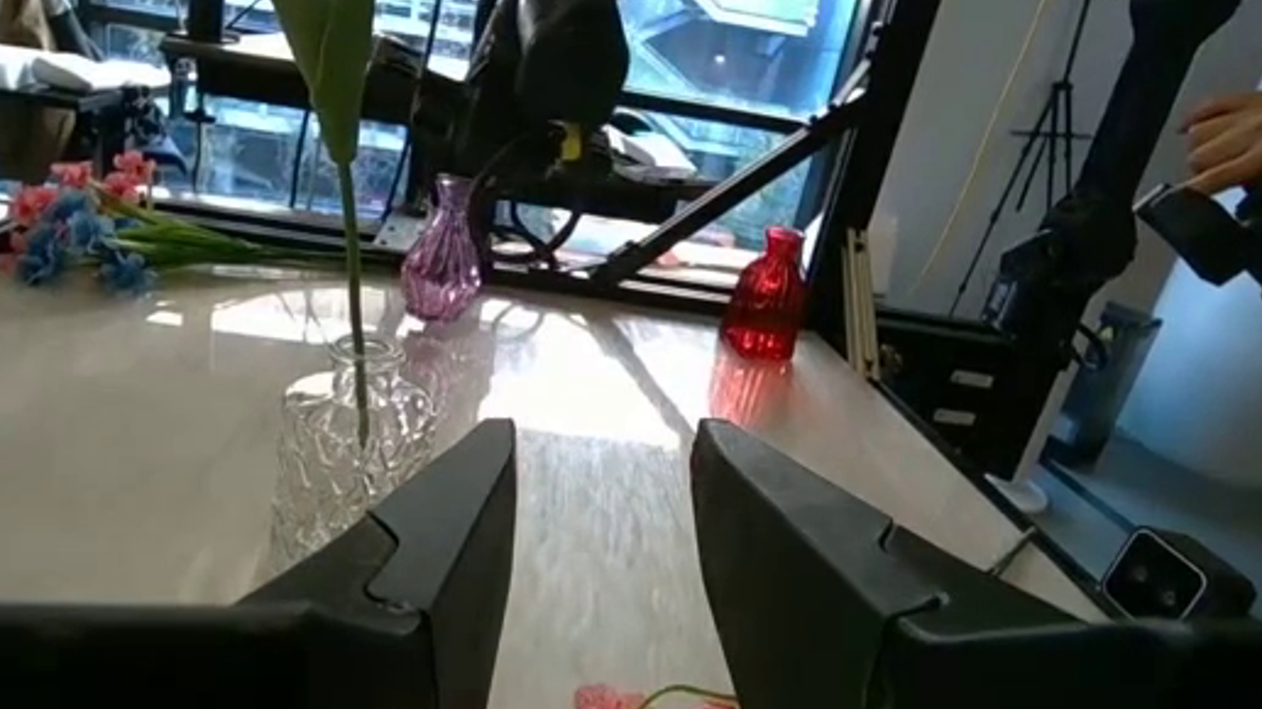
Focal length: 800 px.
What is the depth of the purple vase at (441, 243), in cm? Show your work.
Physical size ~ 10.9 cm
Endpoints: (441, 177), (441, 319)
Size in pixels = 319 - 177 = 142 px
Distance = focal length * physical size / size in pixels = 800 * 10.9 / 142 = 61.4 cm
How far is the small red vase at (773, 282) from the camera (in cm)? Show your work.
Physical size ~ 11.8 cm
Endpoints: (753, 355), (789, 228)
Size in pixels = sqrt((789 - 753)**2 + (355 - 228)**2) = 132 px
Distance = focal length * physical size / size in pixels = 800 * 11.8 / 132 = 71.5 cm
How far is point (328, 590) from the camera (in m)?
0.061
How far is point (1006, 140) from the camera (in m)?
3.134
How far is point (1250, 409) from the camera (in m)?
2.970
